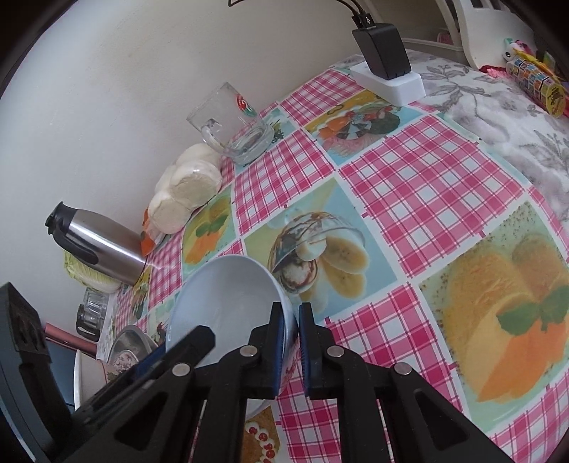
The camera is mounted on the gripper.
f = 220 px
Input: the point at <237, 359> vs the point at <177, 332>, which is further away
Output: point at <177, 332>
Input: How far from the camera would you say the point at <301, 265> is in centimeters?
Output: 17.9
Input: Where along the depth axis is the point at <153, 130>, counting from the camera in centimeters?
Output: 37.7
